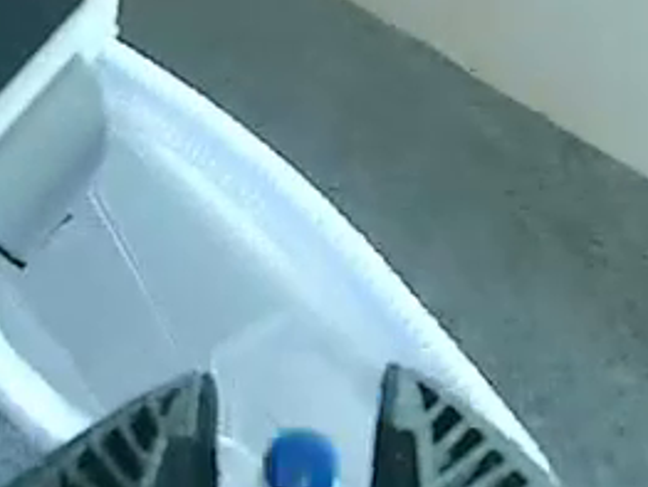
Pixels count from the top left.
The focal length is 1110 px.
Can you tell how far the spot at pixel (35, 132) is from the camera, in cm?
14.1 cm

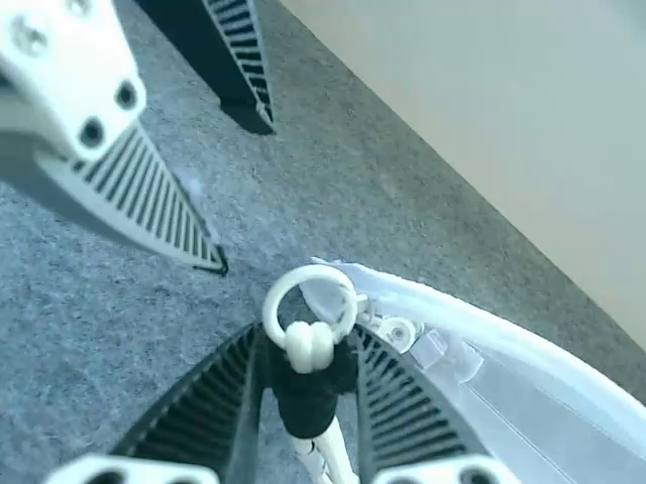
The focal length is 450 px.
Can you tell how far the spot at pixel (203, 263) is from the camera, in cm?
12.8 cm

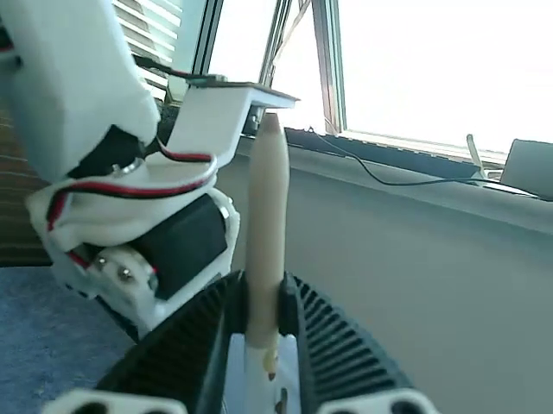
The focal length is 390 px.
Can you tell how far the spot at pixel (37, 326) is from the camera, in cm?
44.9 cm

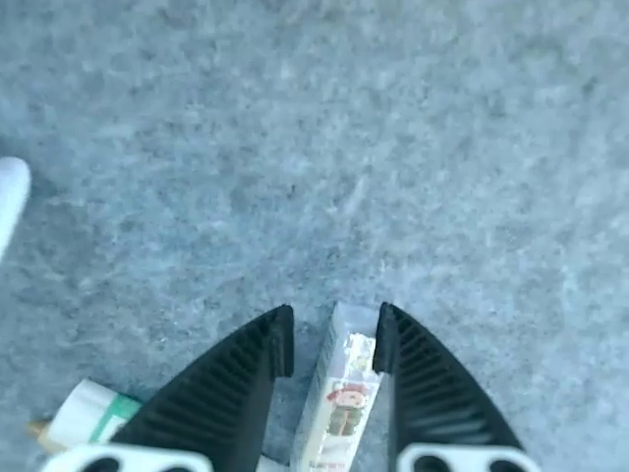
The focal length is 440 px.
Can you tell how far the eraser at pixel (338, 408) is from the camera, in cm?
13.2 cm

